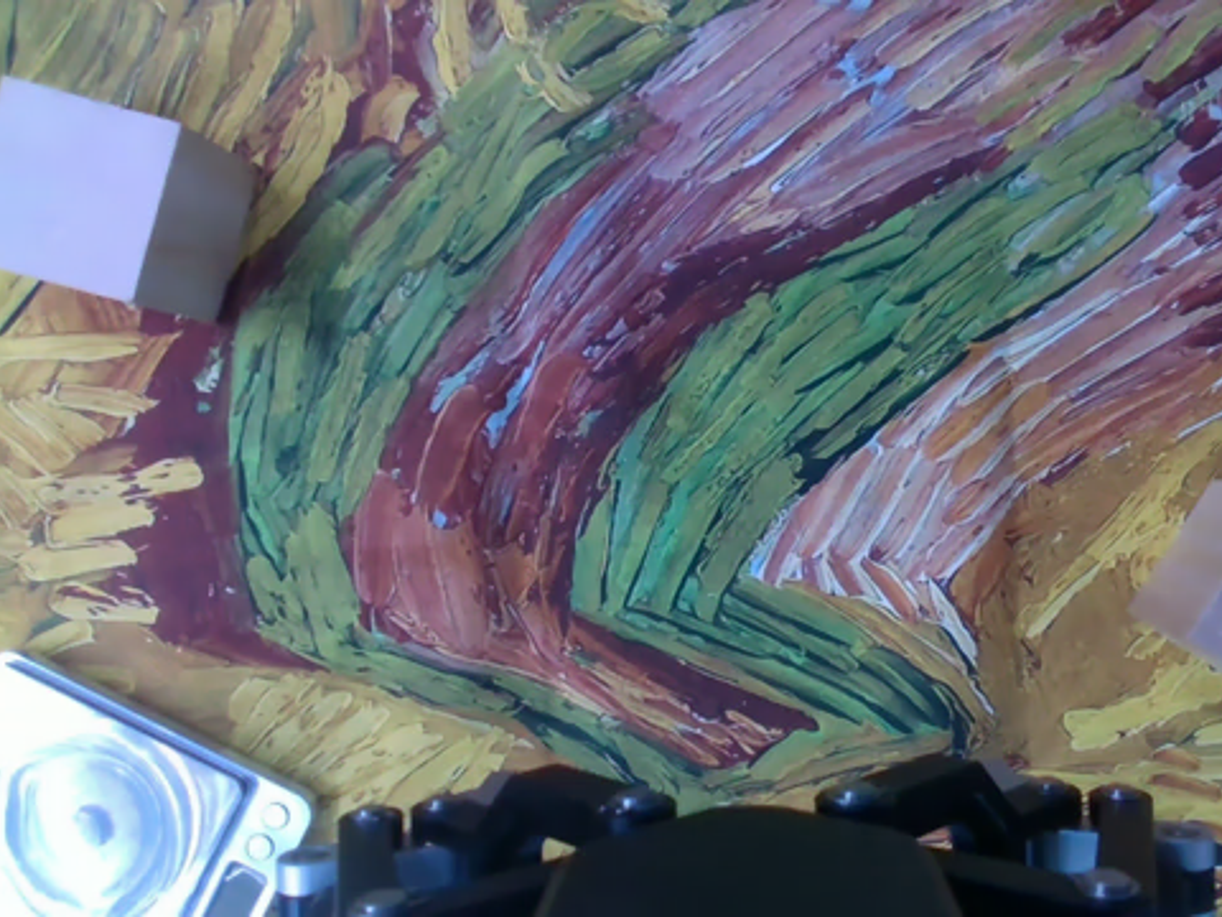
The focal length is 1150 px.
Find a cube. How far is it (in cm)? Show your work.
Position in the image: (110, 194)
Endpoints: (86, 292), (135, 113)
Size in pixels = √((135 − 86)² + (292 − 113)²) = 186 px
Physical size ≈ 5.8 cm
Depth = focal length × physical size / size in pixels = 1150 × 5.8 / 186 = 35.9 cm
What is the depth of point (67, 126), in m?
0.361
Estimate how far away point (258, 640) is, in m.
0.421
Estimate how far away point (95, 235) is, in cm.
36.1
